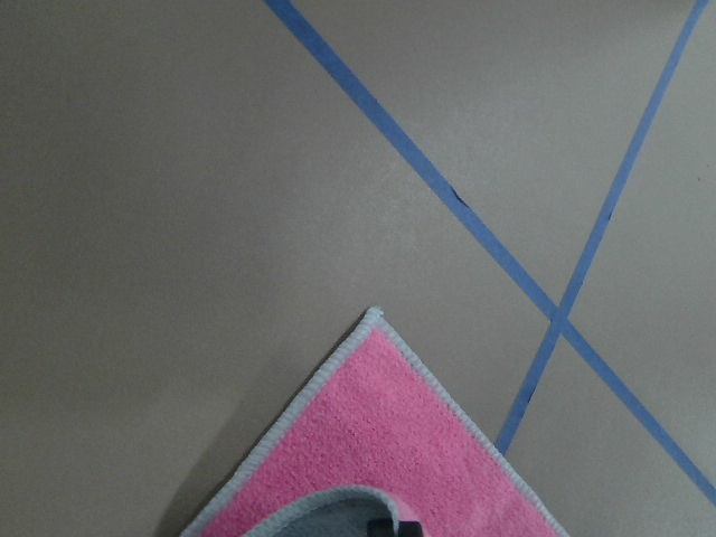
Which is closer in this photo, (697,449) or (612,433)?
(612,433)

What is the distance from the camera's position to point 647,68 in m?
0.365

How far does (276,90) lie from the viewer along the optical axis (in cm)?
21.8

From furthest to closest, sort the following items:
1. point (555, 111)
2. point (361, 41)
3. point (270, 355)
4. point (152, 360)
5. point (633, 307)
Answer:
point (633, 307)
point (555, 111)
point (361, 41)
point (270, 355)
point (152, 360)

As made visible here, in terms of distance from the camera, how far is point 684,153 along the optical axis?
0.384 m

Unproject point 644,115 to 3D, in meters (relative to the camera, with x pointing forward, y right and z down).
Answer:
(0.360, 0.199, -0.108)

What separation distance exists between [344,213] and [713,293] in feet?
1.057

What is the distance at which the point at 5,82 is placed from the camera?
0.554 feet

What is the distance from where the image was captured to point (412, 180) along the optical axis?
0.251 m

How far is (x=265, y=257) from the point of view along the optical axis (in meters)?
0.211

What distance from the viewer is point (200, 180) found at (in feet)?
0.655

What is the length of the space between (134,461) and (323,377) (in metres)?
0.076

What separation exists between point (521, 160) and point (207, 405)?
0.691 ft

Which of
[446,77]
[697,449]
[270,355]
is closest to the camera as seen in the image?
[270,355]

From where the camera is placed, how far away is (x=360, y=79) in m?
0.240

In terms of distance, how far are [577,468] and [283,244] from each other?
0.218 m

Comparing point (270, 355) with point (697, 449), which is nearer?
point (270, 355)

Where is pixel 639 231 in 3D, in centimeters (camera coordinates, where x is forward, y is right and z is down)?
(34.7, 18.8, -2.7)

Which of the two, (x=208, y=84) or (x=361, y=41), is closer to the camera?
(x=208, y=84)

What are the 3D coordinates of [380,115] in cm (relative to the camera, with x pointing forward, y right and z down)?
(24.4, 1.1, -7.3)

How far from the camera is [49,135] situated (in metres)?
0.175

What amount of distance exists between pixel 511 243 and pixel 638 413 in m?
0.152

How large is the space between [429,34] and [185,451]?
0.734 ft
